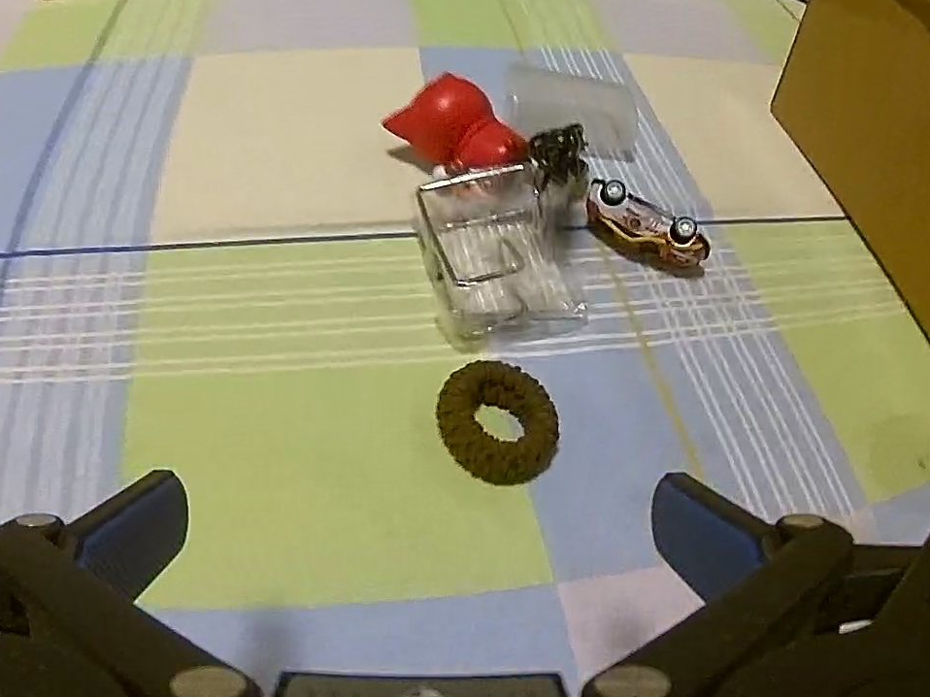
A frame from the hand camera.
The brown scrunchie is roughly 4.4 centimeters across.
